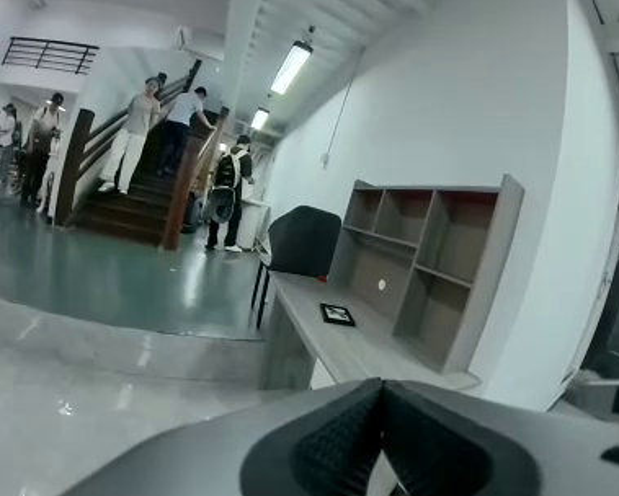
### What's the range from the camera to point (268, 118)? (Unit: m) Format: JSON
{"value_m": 4.643}

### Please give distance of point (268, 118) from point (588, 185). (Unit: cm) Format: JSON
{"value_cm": 503.1}

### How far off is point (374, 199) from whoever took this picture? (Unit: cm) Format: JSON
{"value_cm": 130.8}

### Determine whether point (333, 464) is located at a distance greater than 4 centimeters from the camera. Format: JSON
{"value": true}

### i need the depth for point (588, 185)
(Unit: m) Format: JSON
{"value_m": 0.573}

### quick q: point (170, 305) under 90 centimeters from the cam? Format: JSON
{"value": false}

